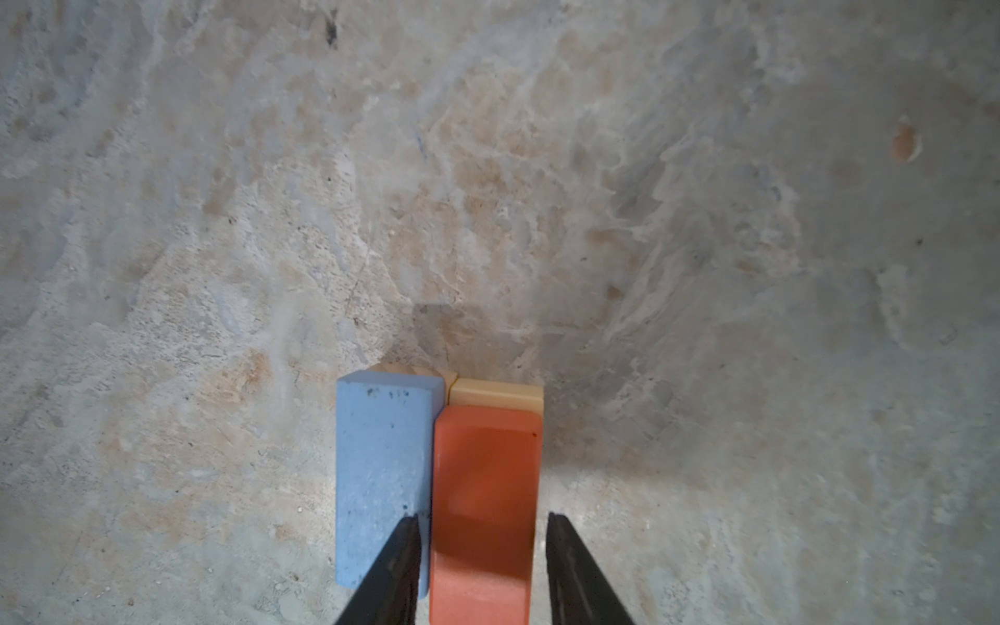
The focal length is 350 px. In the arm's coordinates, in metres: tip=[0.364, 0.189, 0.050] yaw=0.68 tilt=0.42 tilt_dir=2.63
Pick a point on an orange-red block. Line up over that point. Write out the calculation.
Orange-red block: at (487, 441)
Spot straight below the gripper: (480, 526)
Error right in the image ≈ 0.002 m
Error up in the image ≈ 0.023 m
Image right, in the arm's axes = (cos(yaw), sin(yaw)) = (cos(0.68), sin(0.68)) = (0.778, 0.629)
Image up, in the arm's axes = (-sin(yaw), cos(yaw)) = (-0.629, 0.778)
Move = error right × image right + error up × image up = 0.002 × (0.778, 0.629) + 0.023 × (-0.629, 0.778) = (-0.013, 0.019) m
Target = tip + move = (0.364, 0.189) + (-0.013, 0.019) = (0.351, 0.208) m
Distance to move = √((-0.013)² + 0.019²) = 0.023 m
Lined up before the move (within 0.02 m)? 0.023 ≥ 0.02, so no
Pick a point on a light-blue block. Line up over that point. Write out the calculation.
Light-blue block: at (390, 407)
Spot straight below the gripper: (480, 526)
Error right in the image ≈ -0.026 m
Error up in the image ≈ 0.031 m
Image right, in the arm's axes = (cos(yaw), sin(yaw)) = (cos(0.68), sin(0.68)) = (0.778, 0.629)
Image up, in the arm's axes = (-sin(yaw), cos(yaw)) = (-0.629, 0.778)
Move = error right × image right + error up × image up = -0.026 × (0.778, 0.629) + 0.031 × (-0.629, 0.778) = (-0.040, 0.008) m
Target = tip + move = (0.364, 0.189) + (-0.040, 0.008) = (0.324, 0.197) m
Distance to move = √((-0.040)² + 0.008²) = 0.041 m
Lined up before the move (within 0.02 m)? 0.041 ≥ 0.02, so no
